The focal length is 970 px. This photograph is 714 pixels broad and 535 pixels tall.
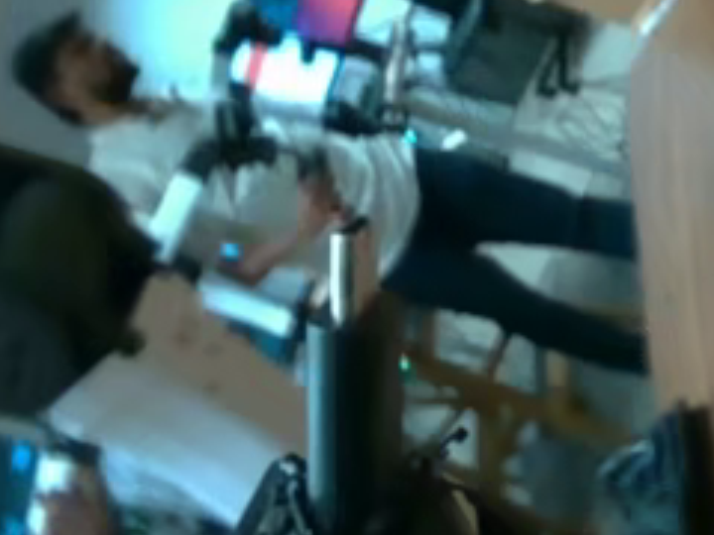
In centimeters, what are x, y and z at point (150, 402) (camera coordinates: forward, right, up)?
(38.6, -8.0, -5.1)

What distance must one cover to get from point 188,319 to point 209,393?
36 mm

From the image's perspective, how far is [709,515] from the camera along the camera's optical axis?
528 millimetres

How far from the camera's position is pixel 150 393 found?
15.14 inches

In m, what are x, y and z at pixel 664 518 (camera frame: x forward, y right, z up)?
(0.538, 0.168, -0.135)

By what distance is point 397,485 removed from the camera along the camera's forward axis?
0.082 m

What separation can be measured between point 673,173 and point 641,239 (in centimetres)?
5.5

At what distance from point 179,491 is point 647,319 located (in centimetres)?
37.5

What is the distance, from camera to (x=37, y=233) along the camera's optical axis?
37.4 centimetres

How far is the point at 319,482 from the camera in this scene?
0.081 m

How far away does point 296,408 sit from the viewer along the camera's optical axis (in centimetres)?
43.2

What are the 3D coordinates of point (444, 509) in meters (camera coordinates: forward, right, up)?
(0.082, 0.007, -0.020)

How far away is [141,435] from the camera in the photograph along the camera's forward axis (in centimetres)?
39.2

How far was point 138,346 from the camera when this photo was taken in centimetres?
38.5

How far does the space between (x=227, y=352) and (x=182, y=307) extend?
27mm

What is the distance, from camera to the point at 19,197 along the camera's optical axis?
38.3 cm
